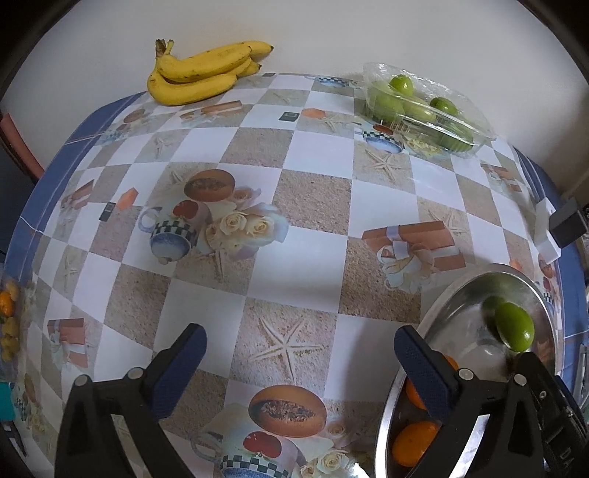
point (282, 311) distance to camera - 156mm
which nearer point (472, 278) vs point (109, 292) - point (472, 278)
Euclidean point (109, 292)–point (184, 275) - 88mm
point (168, 328) range from camera - 148mm
farthest of point (465, 371) and point (184, 275) - point (184, 275)
camera-to-point (260, 246) distance - 173mm
est. distance point (472, 278) to point (465, 371) - 99mm
